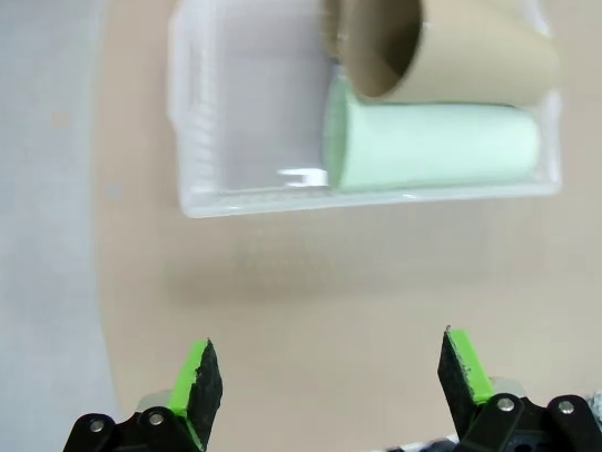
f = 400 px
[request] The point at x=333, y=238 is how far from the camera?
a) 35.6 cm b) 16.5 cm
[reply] a
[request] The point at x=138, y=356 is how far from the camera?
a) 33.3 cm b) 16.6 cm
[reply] a
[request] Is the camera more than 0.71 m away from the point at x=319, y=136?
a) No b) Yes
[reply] a
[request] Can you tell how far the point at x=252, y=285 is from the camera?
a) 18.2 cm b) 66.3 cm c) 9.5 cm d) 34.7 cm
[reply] d
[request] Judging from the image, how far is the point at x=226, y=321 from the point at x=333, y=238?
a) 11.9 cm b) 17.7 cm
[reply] a
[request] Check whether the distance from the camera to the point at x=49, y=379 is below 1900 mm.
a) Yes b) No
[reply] a
